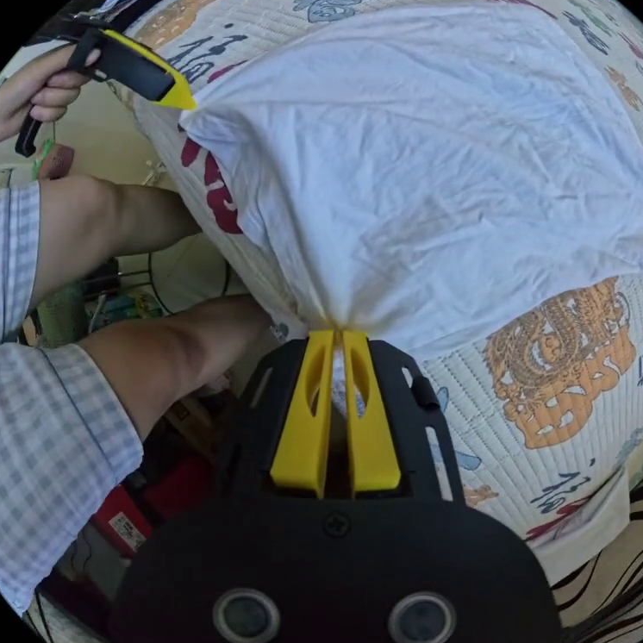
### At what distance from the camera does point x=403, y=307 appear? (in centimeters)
Roughly 11.4 centimeters.

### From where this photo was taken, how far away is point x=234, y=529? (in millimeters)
Roughly 40 millimeters.

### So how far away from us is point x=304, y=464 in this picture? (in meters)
Roughly 0.059 meters.

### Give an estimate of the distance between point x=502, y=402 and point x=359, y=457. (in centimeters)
Roughly 12.1 centimeters.

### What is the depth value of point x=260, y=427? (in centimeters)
Roughly 7.0 centimeters.

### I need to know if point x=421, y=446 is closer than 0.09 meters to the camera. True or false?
True.

